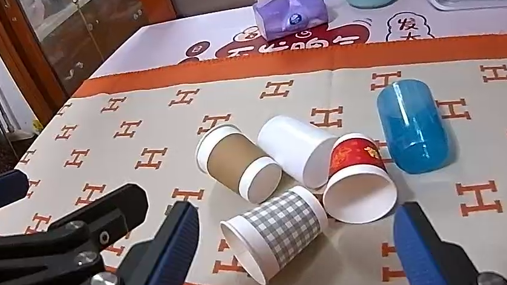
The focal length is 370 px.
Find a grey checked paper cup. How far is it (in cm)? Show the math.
Position in the image: (280, 233)
Opposite edges: (262, 201), (293, 259)
Size in the image = sqrt((293 - 262)^2 + (259 - 201)^2) = 66 px
Real size: about 6.0 cm
Depth = focal length * real size / size in the image = 370 * 6.0 / 66 = 33.6 cm
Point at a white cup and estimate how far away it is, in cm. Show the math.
Position in the image: (298, 148)
Opposite edges: (285, 171), (309, 123)
Size in the image = sqrt((309 - 285)^2 + (171 - 123)^2) = 54 px
Real size: about 6.0 cm
Depth = focal length * real size / size in the image = 370 * 6.0 / 54 = 41.1 cm
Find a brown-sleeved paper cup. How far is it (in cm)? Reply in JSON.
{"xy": [238, 163], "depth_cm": 39.7}
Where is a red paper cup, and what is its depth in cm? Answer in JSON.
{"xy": [359, 184], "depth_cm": 35.0}
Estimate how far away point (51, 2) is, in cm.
108.4
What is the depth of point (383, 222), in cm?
35.9
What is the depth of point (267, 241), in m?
0.305
